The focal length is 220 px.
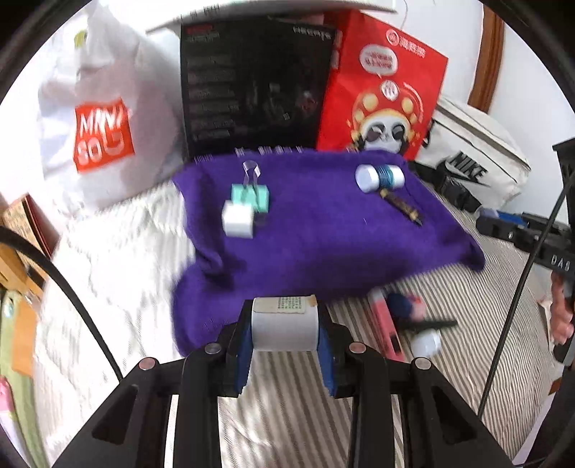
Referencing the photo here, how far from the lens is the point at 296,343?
4.00 inches

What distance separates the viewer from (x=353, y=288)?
200 mm

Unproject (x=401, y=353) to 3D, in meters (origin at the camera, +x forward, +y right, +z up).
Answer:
(0.152, 0.099, -0.087)

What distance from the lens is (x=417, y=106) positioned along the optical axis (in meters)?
0.28

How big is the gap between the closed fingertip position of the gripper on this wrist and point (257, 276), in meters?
0.07

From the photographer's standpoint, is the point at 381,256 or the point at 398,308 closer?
the point at 398,308

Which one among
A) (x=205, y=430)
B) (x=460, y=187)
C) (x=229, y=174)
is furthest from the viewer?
(x=460, y=187)

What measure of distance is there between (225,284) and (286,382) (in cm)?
9.4

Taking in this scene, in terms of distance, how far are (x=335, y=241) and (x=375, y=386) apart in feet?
0.62

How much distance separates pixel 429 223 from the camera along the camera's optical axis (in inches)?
10.90

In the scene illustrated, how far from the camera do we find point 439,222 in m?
0.26

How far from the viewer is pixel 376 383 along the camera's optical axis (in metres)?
0.06

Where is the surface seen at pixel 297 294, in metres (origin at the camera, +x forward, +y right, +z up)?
(0.192, 0.012, -0.039)

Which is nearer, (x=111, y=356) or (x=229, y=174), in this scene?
(x=111, y=356)

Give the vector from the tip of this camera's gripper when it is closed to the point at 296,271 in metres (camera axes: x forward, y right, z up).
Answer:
(0.077, 0.012, 0.014)

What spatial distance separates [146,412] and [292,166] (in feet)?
1.01

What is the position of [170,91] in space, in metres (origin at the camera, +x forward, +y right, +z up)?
(0.208, -0.149, 0.209)

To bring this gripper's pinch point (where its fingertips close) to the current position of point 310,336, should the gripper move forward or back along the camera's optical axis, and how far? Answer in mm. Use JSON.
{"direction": "back", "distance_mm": 30}

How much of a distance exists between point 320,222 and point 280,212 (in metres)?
0.05

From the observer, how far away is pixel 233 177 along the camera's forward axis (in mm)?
274

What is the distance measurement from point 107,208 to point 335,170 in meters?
0.35

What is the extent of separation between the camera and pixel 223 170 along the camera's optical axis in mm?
269

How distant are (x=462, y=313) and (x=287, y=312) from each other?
0.23 metres

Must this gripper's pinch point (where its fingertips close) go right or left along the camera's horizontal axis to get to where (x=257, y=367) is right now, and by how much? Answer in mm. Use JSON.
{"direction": "left", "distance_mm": 20}

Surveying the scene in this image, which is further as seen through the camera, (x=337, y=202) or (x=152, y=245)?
(x=337, y=202)

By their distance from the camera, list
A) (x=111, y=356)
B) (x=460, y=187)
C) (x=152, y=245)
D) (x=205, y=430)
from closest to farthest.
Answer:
(x=205, y=430) < (x=111, y=356) < (x=152, y=245) < (x=460, y=187)

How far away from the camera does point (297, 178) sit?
0.984 feet
